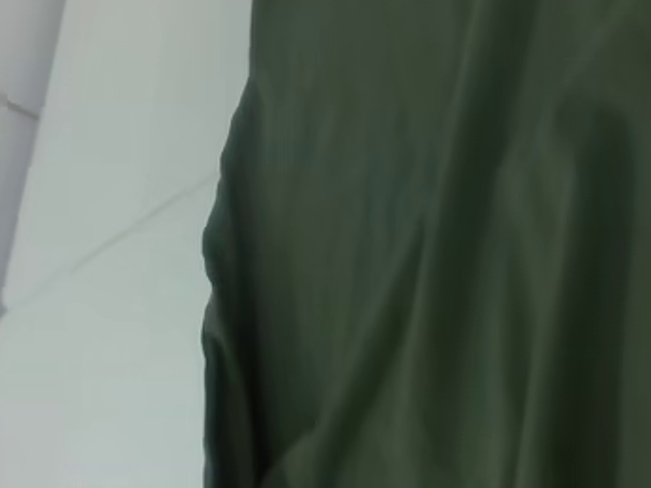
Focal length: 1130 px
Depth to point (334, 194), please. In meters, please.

0.492

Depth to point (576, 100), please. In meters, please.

0.377

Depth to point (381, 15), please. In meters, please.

0.539

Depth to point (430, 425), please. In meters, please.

0.375

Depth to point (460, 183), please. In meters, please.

0.408

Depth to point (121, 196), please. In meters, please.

0.766

